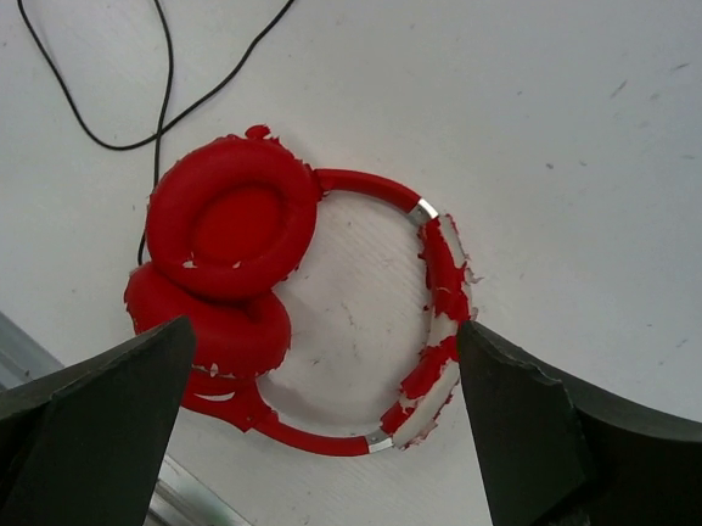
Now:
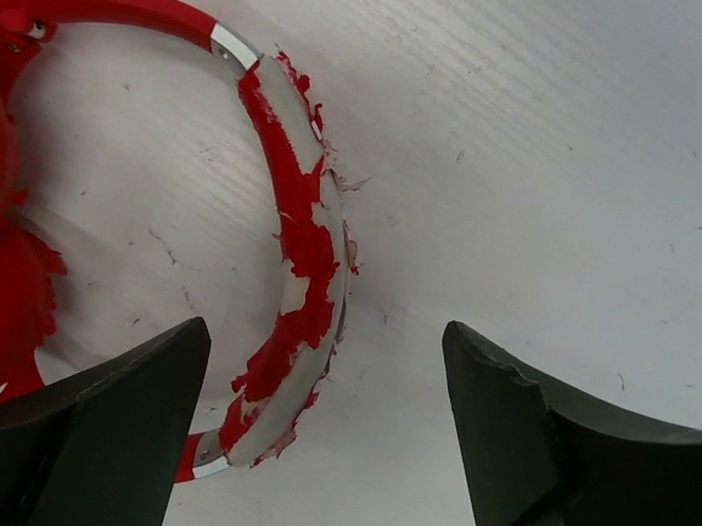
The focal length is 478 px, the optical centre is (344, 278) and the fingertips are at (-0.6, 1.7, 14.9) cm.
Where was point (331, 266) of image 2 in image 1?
[467, 317]
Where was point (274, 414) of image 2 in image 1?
[427, 405]
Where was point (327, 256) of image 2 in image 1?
[466, 311]
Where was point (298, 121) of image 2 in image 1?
[455, 244]
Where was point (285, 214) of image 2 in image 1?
[443, 288]
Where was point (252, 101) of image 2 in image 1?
[433, 232]
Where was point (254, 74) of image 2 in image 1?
[437, 220]
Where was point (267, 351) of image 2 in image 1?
[422, 368]
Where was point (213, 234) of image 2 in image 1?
[379, 308]
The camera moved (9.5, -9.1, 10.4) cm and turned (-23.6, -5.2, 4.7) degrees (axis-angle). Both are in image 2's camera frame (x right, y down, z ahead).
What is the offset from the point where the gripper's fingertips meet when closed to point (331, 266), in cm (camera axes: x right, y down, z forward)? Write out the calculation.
Match in image 1: (467, 317)
Lens distortion: small
Corrected for the turn = (467, 317) rotated by (23.6, 5.2, -4.7) degrees = (518, 99)
Parallax in x = 518 - 331 = 187 px
Pixels from centre = 518 - 344 = 174 px
Depth = (focal length × move right - pixels from centre × move ahead) / parallax = (478 × 9.5 - 174 × 10.4) / 187 = (4541 - 1809.6) / 187 = 2731.4 / 187 = 14.6 cm
Right of the camera = (x - centre x) × depth / focal length = (331 - 344) × 14.6 / 478 = -0.4 cm
Down from the camera = (y - centre y) × depth / focal length = (266 - 278) × 14.6 / 478 = -0.4 cm
Offset = (right, down, depth) - fingertips = (-0.4, -0.4, 14.6) - (-0.6, 1.7, 14.9) = (0.2, -2.1, -0.3) cm
Between the fingers? maybe
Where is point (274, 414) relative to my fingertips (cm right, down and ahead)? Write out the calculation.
Match in image 1: (427, 405)
Lens distortion: small
Corrected for the turn = (427, 405) rotated by (23.6, 5.2, -4.7) degrees = (473, 196)
Parallax in y = 196 - 414 = -218 px
Pixels from centre = 196 - 278 = -82 px
Depth = (focal length × move down - pixels from centre × move ahead) / parallax = (478 × (-9.1) - (-82) × 10.4) / (-218) = (-4349.8 - (-852.8)) / (-218) = -3497 / (-218) = 16.0 cm
Right of the camera = (x - centre x) × depth / focal length = (274 - 344) × 16.0 / 478 = -2.3 cm
Down from the camera = (y - centre y) × depth / focal length = (414 - 278) × 16.0 / 478 = 4.6 cm
Offset = (right, down, depth) - fingertips = (-2.3, 4.6, 16.0) - (-0.6, 1.7, 14.9) = (-1.7, 2.9, 1.1) cm
Between the fingers? no
